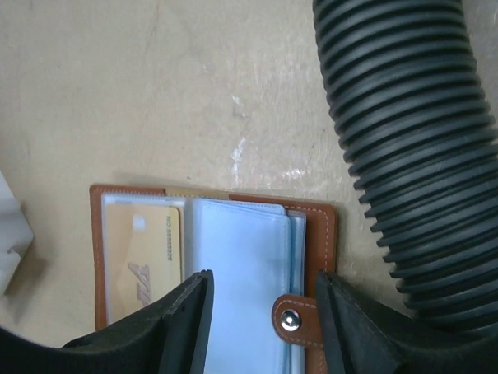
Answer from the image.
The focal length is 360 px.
Looking at this frame, how far are the fingertips from the card holder seen at (318,213)?

3.2 cm

